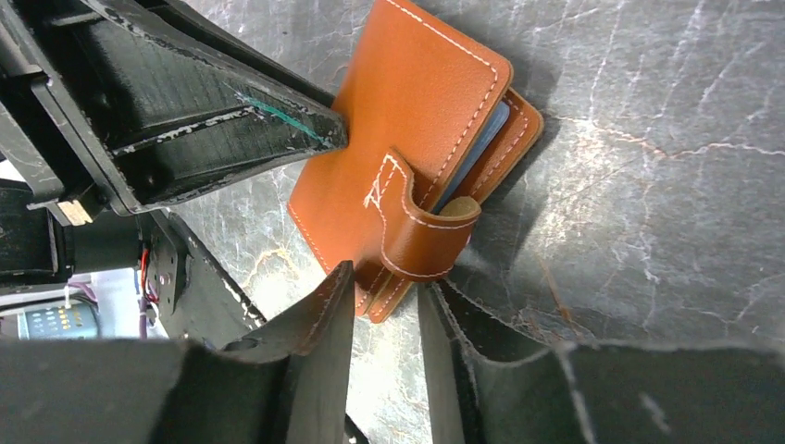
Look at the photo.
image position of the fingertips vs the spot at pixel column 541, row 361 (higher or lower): higher
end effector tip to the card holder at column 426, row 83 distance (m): 0.07
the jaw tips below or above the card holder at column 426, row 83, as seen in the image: below
